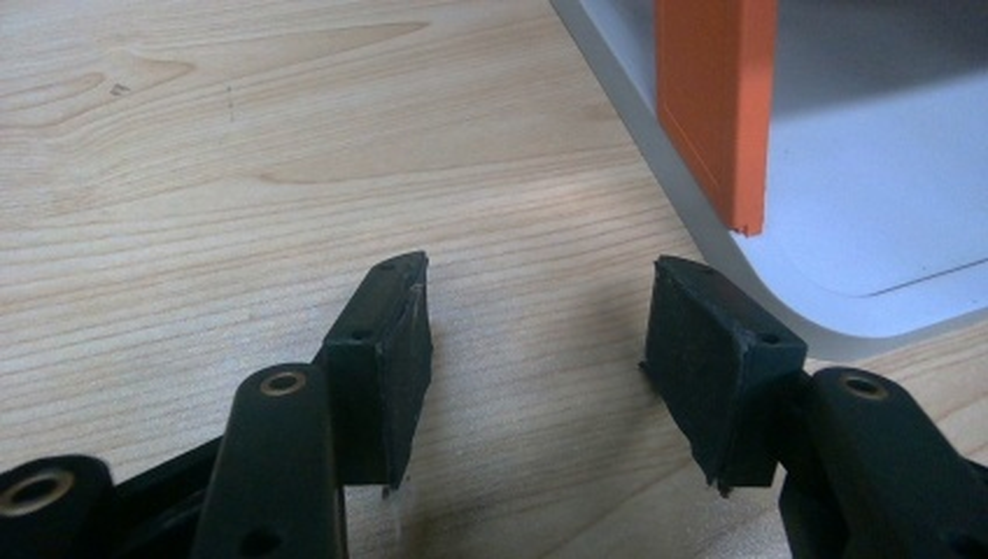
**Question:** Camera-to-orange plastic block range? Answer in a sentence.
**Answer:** From where the picture was taken, the orange plastic block is about 10.0 centimeters away.

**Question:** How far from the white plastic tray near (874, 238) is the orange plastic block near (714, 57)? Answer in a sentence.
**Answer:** Measured point to point, the orange plastic block near (714, 57) and the white plastic tray near (874, 238) are 5.8 centimeters apart.

